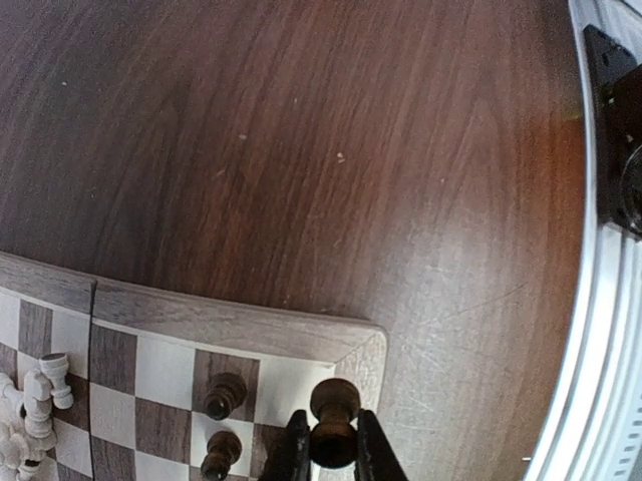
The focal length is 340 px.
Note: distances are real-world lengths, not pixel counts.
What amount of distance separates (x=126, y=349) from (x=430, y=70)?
23.4 cm

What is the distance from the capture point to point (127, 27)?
183mm

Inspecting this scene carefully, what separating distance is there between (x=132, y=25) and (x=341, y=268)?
233 mm

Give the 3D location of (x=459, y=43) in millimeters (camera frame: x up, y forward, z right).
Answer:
(145, 194, 91)

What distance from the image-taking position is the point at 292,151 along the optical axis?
0.178 meters

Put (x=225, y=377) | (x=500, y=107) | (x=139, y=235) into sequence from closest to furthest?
(x=225, y=377) < (x=139, y=235) < (x=500, y=107)

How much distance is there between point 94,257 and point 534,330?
0.263 meters

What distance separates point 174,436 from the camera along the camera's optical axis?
0.133m

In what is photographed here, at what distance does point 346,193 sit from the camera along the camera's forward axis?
177 millimetres

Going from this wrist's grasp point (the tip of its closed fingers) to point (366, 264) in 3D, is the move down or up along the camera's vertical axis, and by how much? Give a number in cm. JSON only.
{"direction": "up", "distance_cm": 4.6}

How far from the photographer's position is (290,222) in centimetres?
17.3

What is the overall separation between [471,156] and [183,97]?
0.178m

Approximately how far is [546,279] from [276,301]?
0.525 ft

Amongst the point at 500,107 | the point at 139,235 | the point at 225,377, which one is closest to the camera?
the point at 225,377

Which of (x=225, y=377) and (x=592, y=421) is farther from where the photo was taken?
(x=592, y=421)

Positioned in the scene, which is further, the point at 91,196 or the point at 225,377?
the point at 91,196

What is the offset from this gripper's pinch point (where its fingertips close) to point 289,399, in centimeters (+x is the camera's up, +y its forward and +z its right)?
(-1.3, 4.6, -1.9)

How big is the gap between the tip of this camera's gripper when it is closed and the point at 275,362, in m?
0.054

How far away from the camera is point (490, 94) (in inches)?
7.50

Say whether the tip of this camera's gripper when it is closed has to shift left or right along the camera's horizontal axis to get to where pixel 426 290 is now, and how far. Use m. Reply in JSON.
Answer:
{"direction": "right", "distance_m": 0.050}

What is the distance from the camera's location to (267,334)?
142mm

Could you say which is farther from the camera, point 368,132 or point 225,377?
point 368,132

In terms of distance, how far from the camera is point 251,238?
171 millimetres

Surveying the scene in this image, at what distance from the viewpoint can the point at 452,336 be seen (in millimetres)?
171

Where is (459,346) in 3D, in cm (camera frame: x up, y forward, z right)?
(-5.2, 17.1, 7.1)

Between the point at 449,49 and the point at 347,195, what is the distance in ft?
0.430

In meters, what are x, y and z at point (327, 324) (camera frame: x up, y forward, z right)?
(-0.032, 0.145, -0.001)
